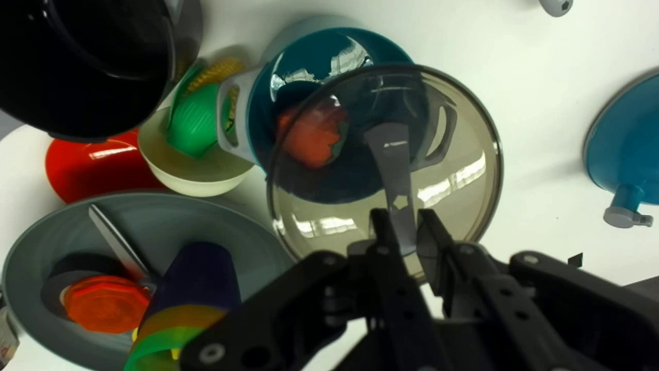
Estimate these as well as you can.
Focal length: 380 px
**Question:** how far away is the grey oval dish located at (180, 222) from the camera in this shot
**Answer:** Around 326 mm.

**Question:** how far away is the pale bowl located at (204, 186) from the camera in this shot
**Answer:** Around 247 mm.

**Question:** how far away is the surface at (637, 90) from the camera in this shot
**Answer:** Around 328 mm.

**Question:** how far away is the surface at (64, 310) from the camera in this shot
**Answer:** Around 332 mm.

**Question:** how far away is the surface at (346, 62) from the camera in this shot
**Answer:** Around 217 mm.

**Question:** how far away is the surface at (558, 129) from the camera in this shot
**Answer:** Around 350 mm.

